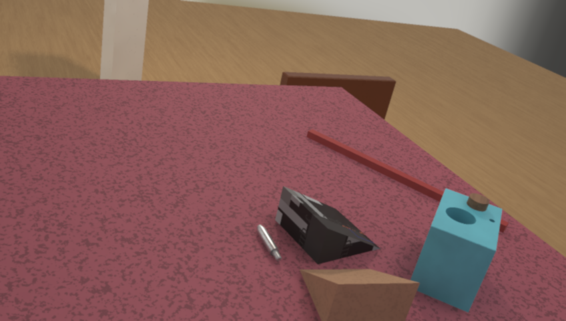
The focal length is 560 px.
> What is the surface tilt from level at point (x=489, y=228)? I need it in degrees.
0 deg
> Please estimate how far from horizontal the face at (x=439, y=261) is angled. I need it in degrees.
90 deg
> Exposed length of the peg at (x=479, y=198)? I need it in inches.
0.3 inches
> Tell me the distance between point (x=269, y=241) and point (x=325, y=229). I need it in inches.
2.2 inches
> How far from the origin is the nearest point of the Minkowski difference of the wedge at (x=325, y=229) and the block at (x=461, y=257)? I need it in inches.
1.5 inches
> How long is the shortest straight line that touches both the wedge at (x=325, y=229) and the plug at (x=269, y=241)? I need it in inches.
1.0 inches
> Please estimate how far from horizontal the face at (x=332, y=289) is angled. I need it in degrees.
90 deg
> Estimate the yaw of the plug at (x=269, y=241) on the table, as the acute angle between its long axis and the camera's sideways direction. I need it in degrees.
67 deg
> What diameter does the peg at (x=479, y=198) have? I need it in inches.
0.8 inches
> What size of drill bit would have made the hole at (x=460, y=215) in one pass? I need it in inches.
1.1 inches
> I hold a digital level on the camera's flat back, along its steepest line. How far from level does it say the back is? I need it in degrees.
64 deg
